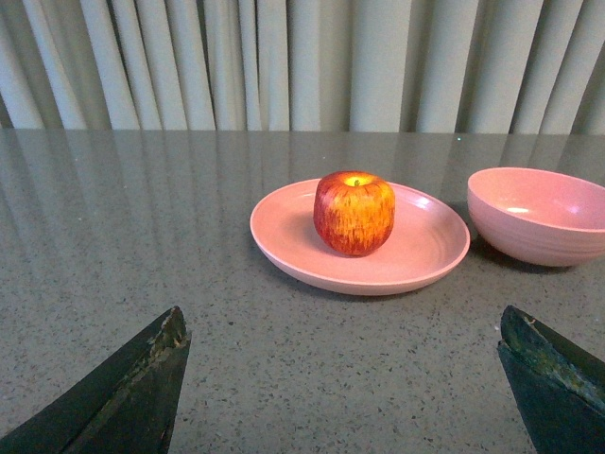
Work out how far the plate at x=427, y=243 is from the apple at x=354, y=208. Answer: approximately 4 inches
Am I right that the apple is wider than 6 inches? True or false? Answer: false
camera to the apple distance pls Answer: approximately 12 inches
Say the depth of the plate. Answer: approximately 14 inches
